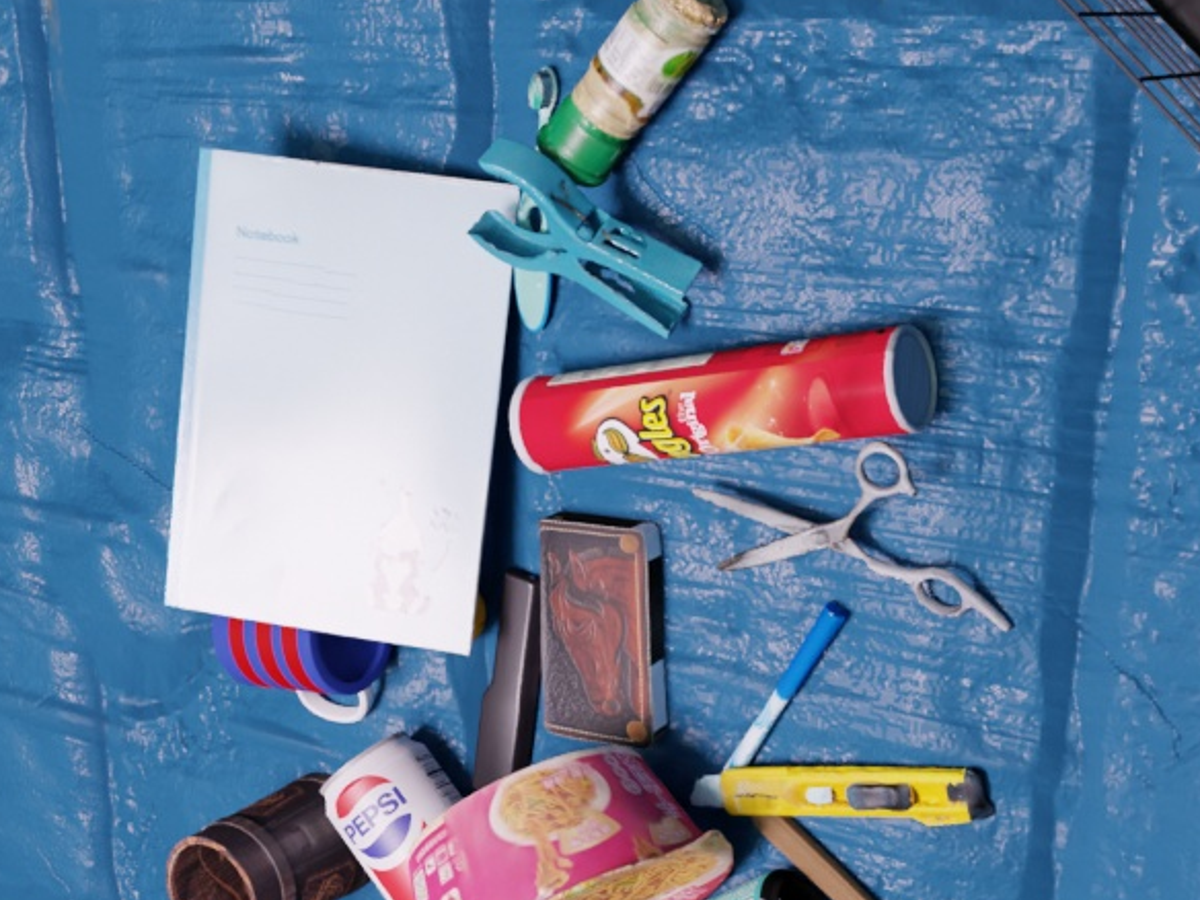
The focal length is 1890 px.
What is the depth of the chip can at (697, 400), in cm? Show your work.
Edges: (508, 435), (936, 373)
Physical size across the line of sight ≈ 21.1 cm
Size in the image = √((936 − 508)² + (435 − 373)²) = 432 px
Depth = focal length × physical size / size in the image = 1890 × 21.1 / 432 = 92.3 cm
